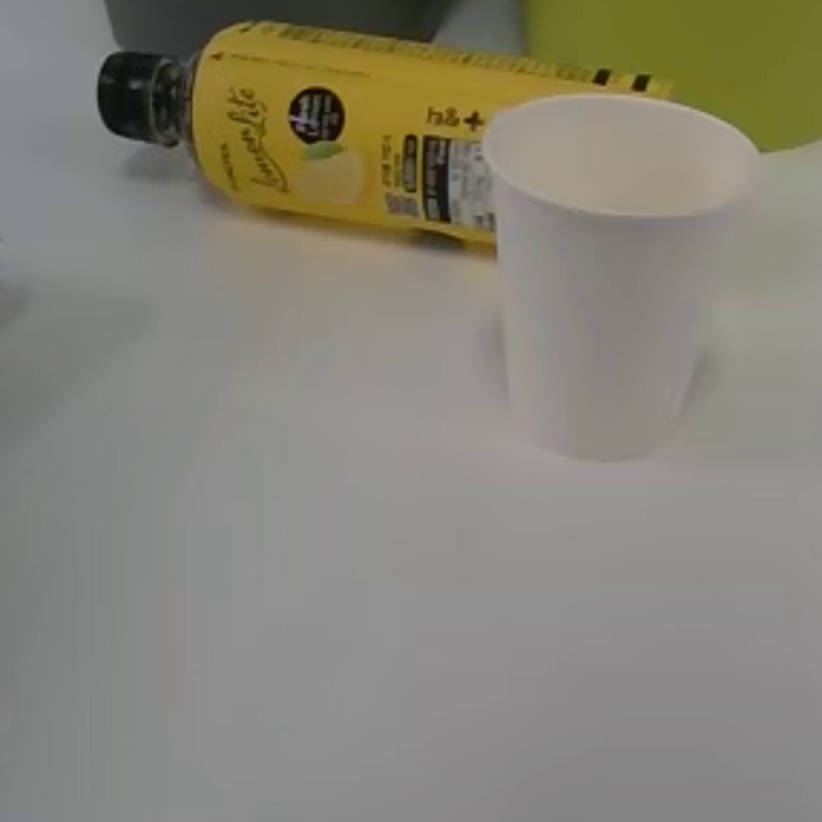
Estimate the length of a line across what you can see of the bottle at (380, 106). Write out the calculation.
Physical size ≈ 6.0 cm
Opposite edges: (364, 222), (389, 42)
Apparent size = √((389 - 364)² + (222 - 42)²) = 182 px
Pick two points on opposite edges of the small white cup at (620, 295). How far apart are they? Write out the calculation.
Physical size ≈ 10.1 cm
Opposite edges: (620, 96), (620, 458)
Apparent size = 458 - 96 = 362 px
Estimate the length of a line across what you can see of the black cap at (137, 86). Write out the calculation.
Physical size ≈ 3.0 cm
Opposite edges: (137, 53), (137, 139)
Apparent size = 139 - 53 = 86 px
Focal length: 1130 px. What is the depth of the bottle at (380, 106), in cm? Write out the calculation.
Depth = focal length · physical size / apparent size = 1130 · 6.0 / 182 = 37.3 cm
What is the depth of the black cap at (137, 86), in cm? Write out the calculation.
Depth = focal length · physical size / apparent size = 1130 · 3.0 / 86 = 39.4 cm
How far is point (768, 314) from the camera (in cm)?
39.3
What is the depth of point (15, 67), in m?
0.50
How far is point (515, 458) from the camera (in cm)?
32.4
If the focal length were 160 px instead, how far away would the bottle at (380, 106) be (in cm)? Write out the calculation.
Depth = focal length · physical size / apparent size = 160 · 6.0 / 182 = 5.3 cm
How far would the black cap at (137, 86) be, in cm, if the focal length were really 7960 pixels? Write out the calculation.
Depth = focal length · physical size / apparent size = 7960 · 3.0 / 86 = 277.7 cm
